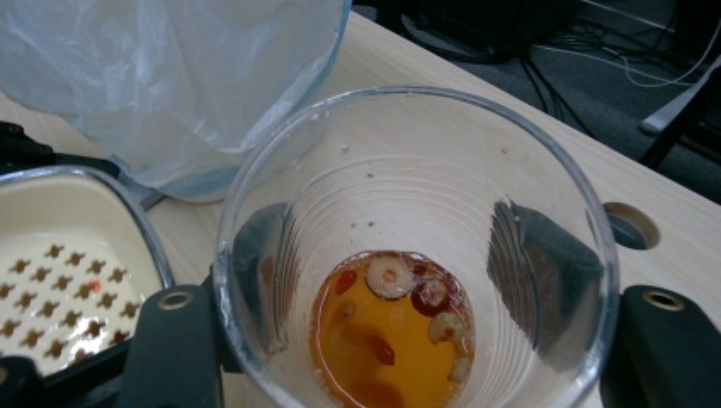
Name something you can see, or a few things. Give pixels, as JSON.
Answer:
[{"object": "cup", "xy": [408, 211]}]

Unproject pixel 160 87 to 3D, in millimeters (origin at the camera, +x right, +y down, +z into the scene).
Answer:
(-105, -61, 194)

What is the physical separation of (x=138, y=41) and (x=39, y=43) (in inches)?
1.74

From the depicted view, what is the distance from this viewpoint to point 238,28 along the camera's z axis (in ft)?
0.650

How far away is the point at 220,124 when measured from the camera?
22.8 cm

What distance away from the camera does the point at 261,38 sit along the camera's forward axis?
209mm

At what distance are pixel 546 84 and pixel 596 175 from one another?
138.8 cm

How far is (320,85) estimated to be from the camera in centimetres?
27.0

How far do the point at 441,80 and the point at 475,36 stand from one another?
1364mm

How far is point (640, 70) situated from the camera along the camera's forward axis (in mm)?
1603

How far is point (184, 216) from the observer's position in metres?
0.299

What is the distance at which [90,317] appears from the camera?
13.9 cm

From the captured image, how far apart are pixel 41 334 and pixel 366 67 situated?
1.308ft

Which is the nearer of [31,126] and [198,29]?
[198,29]

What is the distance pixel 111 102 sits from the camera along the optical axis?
7.73 inches

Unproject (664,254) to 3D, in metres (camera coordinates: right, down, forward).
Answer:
(0.237, 0.040, 0.286)

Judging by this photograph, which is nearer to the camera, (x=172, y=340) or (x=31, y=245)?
(x=172, y=340)

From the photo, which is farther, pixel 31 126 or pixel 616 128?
pixel 616 128
